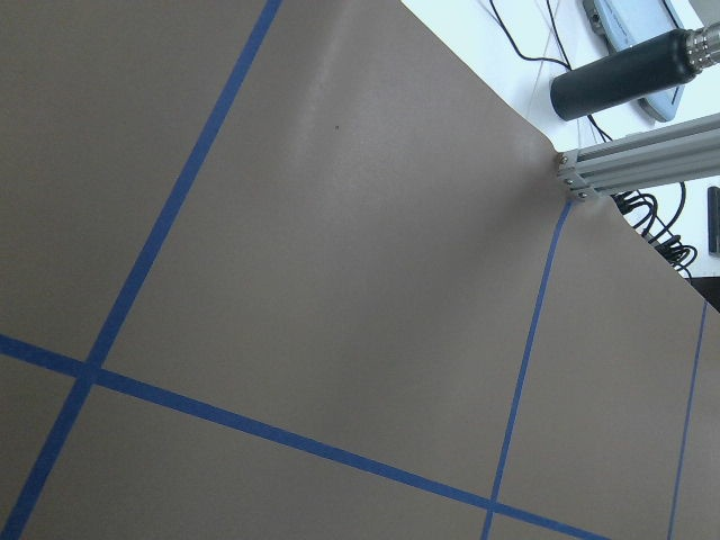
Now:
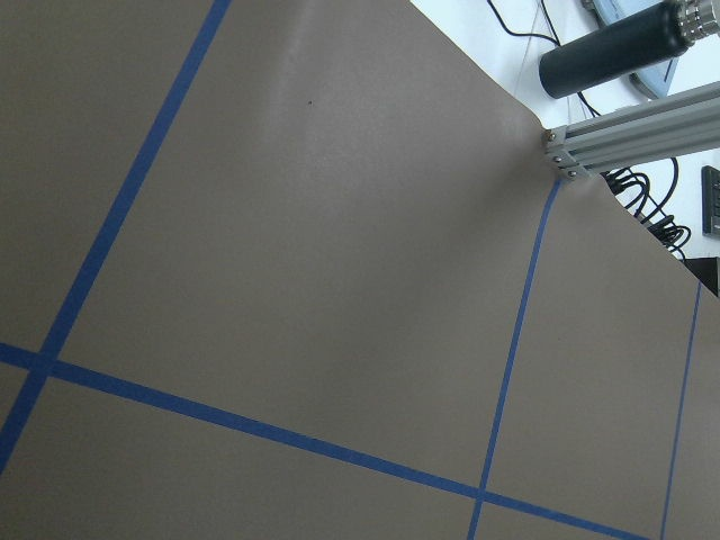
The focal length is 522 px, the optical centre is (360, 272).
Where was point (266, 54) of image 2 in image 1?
[297, 82]
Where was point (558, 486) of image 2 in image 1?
[566, 499]
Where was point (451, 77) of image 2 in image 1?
[469, 102]
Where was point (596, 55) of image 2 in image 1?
[606, 80]
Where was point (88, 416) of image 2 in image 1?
[128, 422]
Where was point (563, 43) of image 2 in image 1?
[573, 67]
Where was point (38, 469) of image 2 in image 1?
[82, 472]
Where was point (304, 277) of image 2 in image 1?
[328, 293]
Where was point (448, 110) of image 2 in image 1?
[465, 134]
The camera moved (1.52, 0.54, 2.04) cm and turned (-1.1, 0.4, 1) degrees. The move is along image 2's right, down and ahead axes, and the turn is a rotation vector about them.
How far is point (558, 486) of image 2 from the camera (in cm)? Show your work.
Match in image 1: (566, 499)
Lens distortion: small
Corrected for the turn = (566, 499) rotated by (1.1, -0.4, -1) degrees = (564, 483)
Parallax in x = 564 - 558 = 6 px, too small to triangulate
Depth by eye ≈ 58.3 cm
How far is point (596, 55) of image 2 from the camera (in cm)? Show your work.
Match in image 1: (606, 80)
Lens distortion: small
Corrected for the turn = (606, 80) rotated by (1.1, -0.4, -1) degrees = (600, 65)
Parallax in y = 65 - 55 = 10 px
Pixels from centre = 65 - 272 = -207 px
Depth = (focal length × move down - pixels from centre × move ahead) / parallax = (522 × 0.54 - (-207) × 2.04) / 10 = (281.88 - (-422.28)) / 10 = 704.16 / 10 = 70.4 cm
